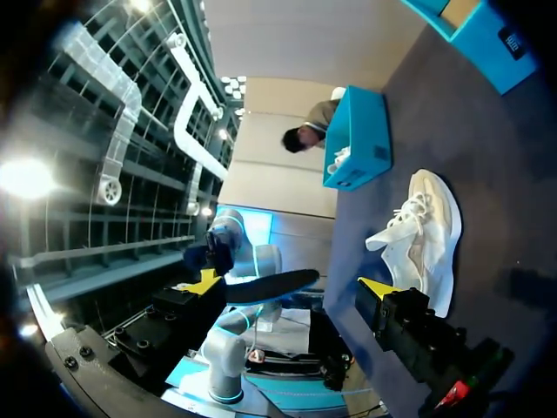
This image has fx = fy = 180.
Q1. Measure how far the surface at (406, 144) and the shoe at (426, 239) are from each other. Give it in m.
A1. 0.31 m

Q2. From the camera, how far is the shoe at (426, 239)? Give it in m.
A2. 0.22 m

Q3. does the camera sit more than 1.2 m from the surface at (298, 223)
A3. Yes

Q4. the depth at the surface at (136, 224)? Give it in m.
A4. 4.02 m

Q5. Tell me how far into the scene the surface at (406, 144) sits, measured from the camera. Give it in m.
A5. 0.40 m

